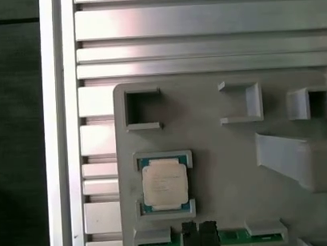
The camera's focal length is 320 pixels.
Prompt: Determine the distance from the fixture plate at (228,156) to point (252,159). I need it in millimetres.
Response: ~25 millimetres

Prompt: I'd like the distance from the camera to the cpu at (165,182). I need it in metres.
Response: ~0.308 metres

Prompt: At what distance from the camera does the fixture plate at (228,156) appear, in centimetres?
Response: ~32.1 centimetres

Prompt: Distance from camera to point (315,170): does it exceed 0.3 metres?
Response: no

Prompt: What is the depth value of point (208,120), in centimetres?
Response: ~32.2 centimetres

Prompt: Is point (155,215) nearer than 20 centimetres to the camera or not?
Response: no

